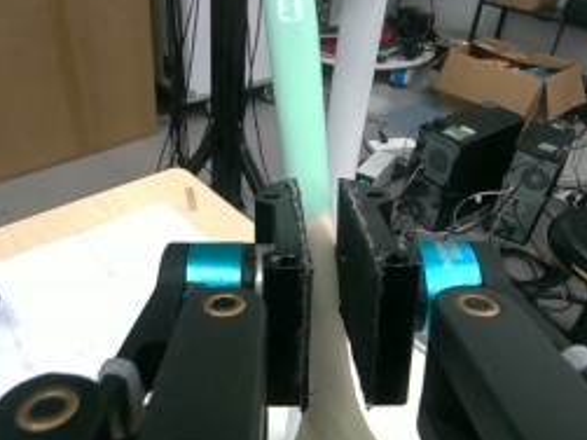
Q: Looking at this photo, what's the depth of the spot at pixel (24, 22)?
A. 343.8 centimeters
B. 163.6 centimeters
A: B
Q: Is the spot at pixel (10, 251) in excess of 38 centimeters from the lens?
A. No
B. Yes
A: B
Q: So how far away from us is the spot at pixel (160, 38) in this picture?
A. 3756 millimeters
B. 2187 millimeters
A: B
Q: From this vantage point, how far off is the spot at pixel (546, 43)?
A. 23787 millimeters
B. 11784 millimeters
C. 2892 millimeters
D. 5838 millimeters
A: C
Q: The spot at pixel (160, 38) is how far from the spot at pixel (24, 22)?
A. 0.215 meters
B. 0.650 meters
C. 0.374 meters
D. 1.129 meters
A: B
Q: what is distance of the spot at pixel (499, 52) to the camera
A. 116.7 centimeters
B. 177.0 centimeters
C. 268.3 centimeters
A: C
